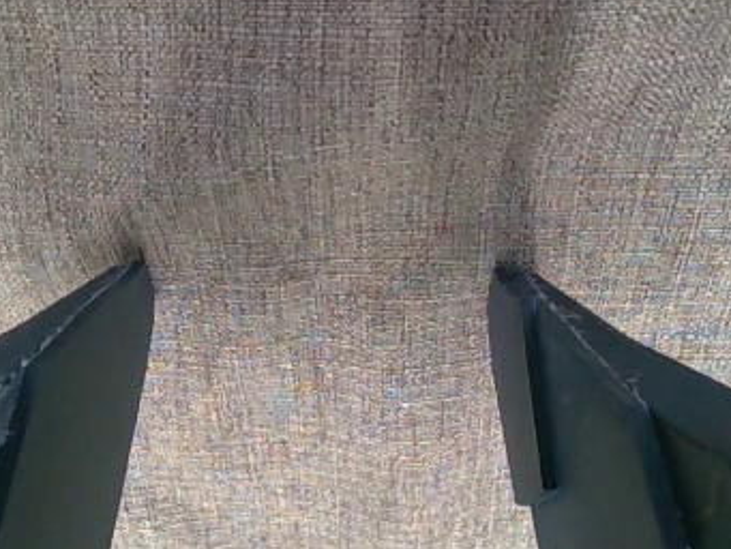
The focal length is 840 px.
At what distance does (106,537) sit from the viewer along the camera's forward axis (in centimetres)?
12.6

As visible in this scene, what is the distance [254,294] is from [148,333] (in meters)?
0.020

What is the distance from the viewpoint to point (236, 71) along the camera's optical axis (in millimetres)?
127

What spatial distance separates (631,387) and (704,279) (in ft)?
0.208

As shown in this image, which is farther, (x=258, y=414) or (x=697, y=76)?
(x=258, y=414)

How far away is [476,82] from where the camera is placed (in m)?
0.128

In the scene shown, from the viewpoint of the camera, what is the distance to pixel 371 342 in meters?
0.159

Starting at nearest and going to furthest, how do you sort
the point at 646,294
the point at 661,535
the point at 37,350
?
the point at 661,535 < the point at 37,350 < the point at 646,294

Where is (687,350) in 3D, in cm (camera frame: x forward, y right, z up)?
(16.0, 6.0, -1.4)

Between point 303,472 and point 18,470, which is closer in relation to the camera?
point 18,470

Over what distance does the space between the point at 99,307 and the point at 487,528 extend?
0.353ft

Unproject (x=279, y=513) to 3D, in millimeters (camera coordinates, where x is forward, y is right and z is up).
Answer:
(191, -19, -52)

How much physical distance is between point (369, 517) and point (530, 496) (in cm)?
6.4

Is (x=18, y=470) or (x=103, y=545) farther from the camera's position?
(x=103, y=545)

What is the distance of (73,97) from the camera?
5.13 inches

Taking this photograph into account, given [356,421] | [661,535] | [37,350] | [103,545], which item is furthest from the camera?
[356,421]

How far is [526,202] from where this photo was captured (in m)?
0.140

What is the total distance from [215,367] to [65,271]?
34 millimetres

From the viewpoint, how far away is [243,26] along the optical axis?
123 millimetres

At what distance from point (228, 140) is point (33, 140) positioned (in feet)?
0.107

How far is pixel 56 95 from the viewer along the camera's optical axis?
13.0cm

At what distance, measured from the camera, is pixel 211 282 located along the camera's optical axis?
15.2 centimetres

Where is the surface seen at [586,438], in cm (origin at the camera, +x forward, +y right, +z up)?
(10.5, 2.7, -2.0)
